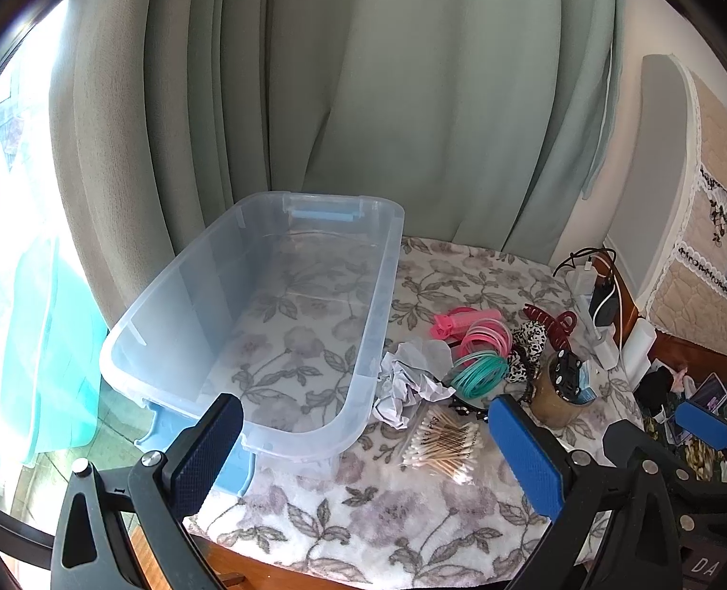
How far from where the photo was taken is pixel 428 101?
0.376 meters

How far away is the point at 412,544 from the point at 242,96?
627 mm

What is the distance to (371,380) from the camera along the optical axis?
15.9cm

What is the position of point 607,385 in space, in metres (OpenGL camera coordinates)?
(0.383, -0.135, -0.321)

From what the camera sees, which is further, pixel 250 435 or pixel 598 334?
pixel 598 334

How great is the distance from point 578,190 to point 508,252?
20.7cm

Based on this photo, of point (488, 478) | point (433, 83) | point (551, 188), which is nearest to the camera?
point (488, 478)

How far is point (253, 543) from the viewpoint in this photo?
7.29 inches

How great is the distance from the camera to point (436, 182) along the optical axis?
489mm

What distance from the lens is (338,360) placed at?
0.362m

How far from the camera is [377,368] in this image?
0.166 meters

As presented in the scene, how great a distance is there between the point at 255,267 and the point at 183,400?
0.933ft

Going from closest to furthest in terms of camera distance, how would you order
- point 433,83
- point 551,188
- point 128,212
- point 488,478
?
1. point 128,212
2. point 488,478
3. point 433,83
4. point 551,188

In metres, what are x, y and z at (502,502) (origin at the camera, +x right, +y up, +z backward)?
(0.145, -0.212, -0.219)

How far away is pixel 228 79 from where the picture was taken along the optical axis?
0.328 meters

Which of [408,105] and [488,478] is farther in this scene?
[408,105]

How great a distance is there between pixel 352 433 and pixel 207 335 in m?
0.256

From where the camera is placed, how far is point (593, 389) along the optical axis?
246 mm

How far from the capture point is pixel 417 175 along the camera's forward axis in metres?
0.477

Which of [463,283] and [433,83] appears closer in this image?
[433,83]

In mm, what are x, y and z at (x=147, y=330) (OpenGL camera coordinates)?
(-188, -27, -202)

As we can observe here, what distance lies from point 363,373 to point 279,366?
8.81 inches
